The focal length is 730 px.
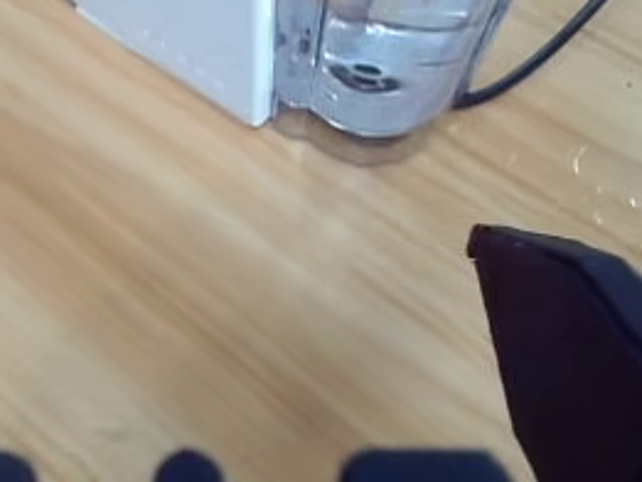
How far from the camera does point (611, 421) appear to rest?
0.091 metres

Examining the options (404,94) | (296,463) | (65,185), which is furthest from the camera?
(65,185)

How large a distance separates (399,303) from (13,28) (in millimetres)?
246

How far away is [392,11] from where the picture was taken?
26.8 cm

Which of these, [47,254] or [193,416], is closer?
[193,416]

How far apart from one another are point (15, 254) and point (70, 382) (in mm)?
68

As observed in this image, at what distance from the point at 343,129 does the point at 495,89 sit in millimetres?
82

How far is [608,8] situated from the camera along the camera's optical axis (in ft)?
1.322

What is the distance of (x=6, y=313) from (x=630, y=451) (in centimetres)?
27.9

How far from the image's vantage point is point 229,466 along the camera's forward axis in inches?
11.29

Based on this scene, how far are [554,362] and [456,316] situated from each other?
0.224m

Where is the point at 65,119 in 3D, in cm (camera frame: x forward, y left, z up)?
(35.1, 12.6, 6.1)

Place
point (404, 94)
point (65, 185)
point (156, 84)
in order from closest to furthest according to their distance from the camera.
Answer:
point (404, 94), point (65, 185), point (156, 84)

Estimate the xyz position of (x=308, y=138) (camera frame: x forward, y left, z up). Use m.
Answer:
(0.352, 0.006, 0.048)

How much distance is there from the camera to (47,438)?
0.284 m

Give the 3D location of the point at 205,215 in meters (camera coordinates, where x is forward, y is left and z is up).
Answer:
(0.335, 0.053, 0.012)

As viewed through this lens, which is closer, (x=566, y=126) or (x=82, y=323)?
(x=82, y=323)

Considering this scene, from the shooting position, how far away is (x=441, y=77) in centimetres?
31.3

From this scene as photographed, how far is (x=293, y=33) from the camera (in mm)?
299

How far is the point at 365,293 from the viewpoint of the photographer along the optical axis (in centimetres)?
32.6

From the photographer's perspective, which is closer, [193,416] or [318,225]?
[193,416]

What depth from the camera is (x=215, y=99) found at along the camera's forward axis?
1.168ft

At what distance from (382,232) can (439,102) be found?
6.0 cm
